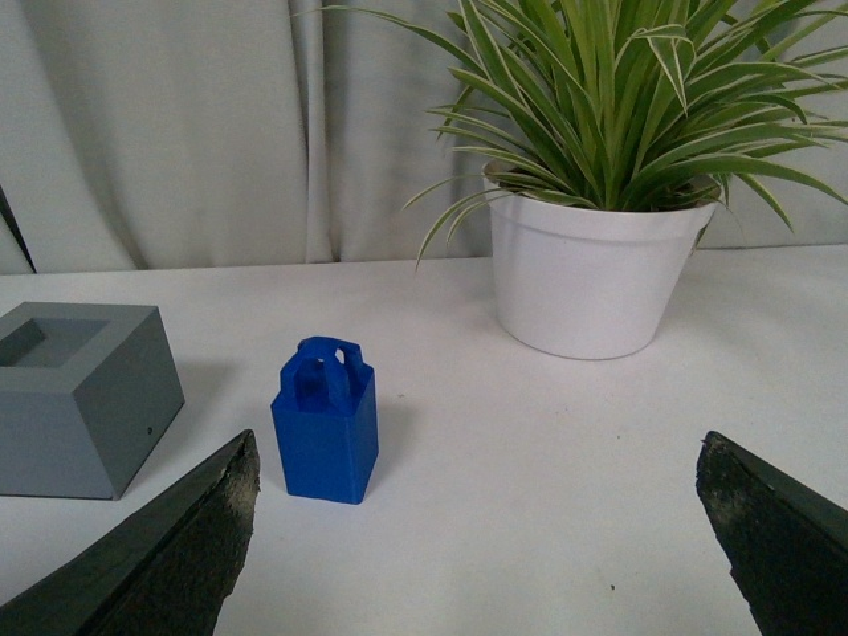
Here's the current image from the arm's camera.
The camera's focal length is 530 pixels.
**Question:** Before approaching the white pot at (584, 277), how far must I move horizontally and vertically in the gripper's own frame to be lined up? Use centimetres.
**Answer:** 11.1 right, then 9.8 down

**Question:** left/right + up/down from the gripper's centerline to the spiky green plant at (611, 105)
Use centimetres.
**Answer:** 11.8 right, then 2.0 up

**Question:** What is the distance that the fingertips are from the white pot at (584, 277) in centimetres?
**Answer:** 32.0

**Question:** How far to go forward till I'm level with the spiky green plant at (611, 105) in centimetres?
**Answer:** 30.9

